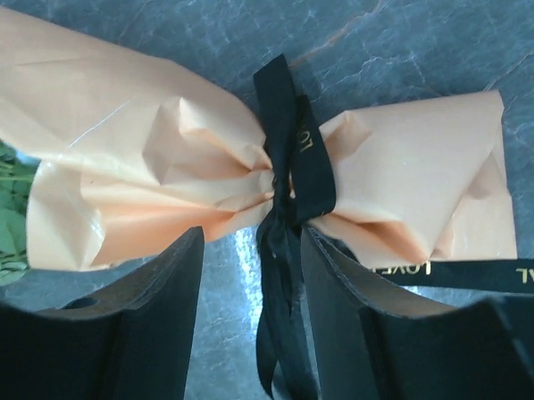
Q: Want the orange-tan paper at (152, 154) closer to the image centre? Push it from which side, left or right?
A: left
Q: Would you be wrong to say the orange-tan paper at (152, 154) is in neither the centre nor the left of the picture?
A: yes
